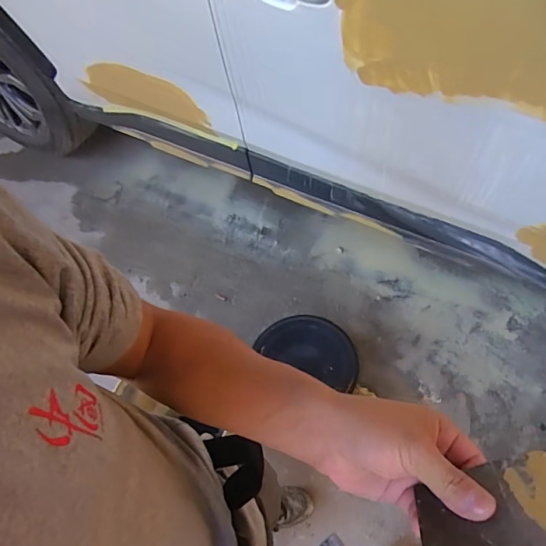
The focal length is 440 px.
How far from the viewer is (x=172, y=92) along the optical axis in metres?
1.301

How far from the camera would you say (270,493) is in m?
0.696

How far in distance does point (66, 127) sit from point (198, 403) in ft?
5.455

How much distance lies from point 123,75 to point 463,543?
1414 millimetres

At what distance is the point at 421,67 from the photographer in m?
0.864

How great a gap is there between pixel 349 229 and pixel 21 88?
4.017 feet

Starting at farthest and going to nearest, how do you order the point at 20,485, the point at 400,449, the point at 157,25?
the point at 157,25 > the point at 400,449 > the point at 20,485

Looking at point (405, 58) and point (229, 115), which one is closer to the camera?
point (405, 58)

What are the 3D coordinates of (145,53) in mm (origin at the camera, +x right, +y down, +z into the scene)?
(-315, -556, 1247)

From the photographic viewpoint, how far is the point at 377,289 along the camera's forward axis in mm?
1602

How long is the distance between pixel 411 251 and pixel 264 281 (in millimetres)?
583

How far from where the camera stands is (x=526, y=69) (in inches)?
30.20

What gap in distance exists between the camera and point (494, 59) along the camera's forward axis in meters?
0.786

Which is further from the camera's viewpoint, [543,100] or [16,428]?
[543,100]

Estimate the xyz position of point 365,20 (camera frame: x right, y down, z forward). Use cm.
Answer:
(18.3, -47.3, 86.9)

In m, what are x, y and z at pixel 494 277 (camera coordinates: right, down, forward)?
(0.833, 0.019, 1.551)

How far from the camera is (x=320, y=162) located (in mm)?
1238

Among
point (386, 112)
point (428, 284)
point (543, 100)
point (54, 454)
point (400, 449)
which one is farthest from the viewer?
point (428, 284)

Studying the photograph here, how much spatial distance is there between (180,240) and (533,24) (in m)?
1.360

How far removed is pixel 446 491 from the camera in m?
0.239

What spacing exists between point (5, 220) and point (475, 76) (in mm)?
850

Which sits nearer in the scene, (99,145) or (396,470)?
(396,470)

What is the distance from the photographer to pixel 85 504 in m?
0.239
